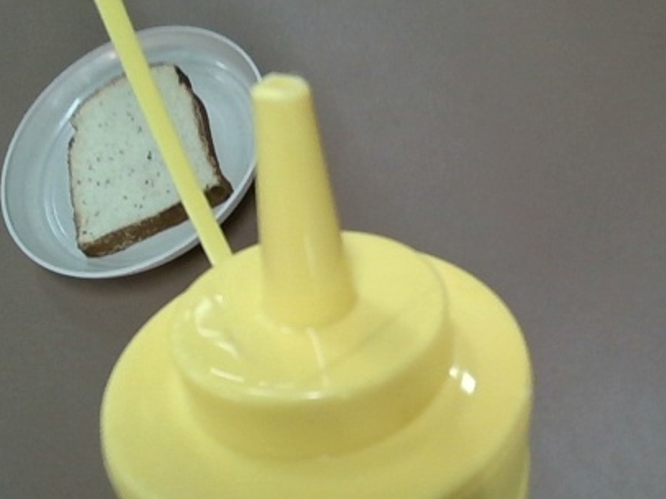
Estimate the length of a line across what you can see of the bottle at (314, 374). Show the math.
Actual span ≈ 5.4 cm
Edges: (112, 374), (529, 374)
Span in the image = 529 − 112 = 417 px
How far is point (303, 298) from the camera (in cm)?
7.5
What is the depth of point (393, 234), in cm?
38.9
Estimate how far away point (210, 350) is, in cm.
7.4
